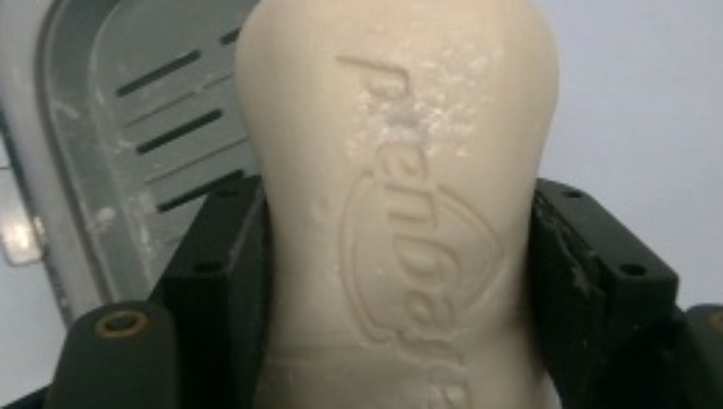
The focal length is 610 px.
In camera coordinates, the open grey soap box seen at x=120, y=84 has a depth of 6.2 in.
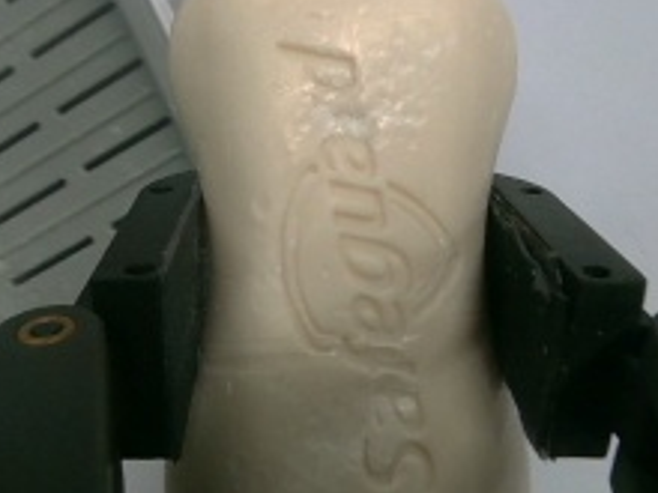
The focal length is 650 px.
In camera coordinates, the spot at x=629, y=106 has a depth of 8.3 in.
